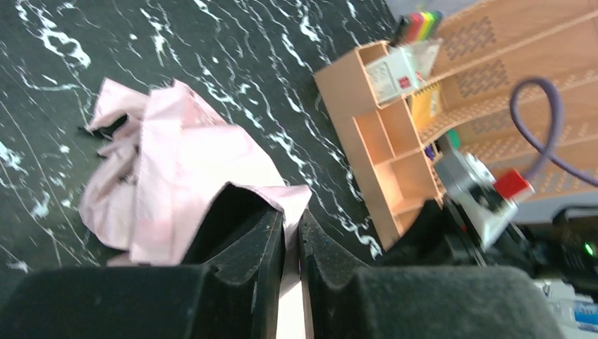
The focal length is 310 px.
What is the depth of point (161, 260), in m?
0.24
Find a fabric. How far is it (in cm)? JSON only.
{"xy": [177, 153], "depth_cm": 23.5}
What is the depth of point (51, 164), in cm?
26.7
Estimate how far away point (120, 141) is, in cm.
27.3
